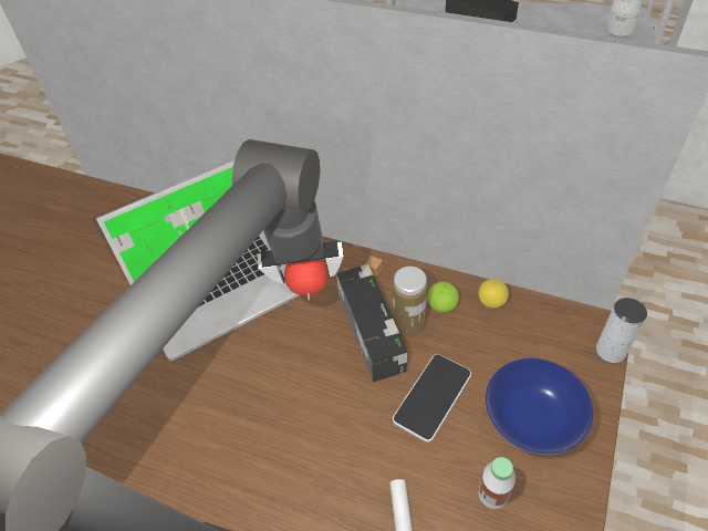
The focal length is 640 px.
- I'd like to know the distance between the box at [372, 323] and the bottle at [497, 483]. Report lengths in cm.
- Around 34.8cm
- I'm trying to figure out if the can at [621, 330] or the spot at [545, 139] is closer to the camera. Which?
- The can at [621, 330]
- If I'm looking through this camera, how far away is the bottle at [497, 483]? Report lengths in cm.
- Around 93.5cm
- Where along the depth axis is the box at [372, 323], counting from the camera? Report lengths in cm.
- Around 114.1cm
